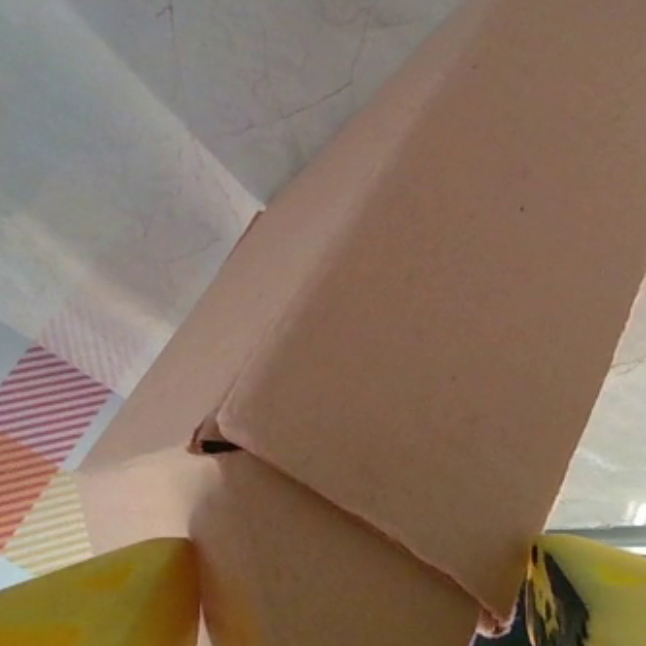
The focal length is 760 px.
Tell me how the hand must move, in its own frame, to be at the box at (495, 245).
right by 0.7 inches, up by 1.3 inches, forward by 0.9 inches

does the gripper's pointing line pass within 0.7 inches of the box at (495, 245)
no

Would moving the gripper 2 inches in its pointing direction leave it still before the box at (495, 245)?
no

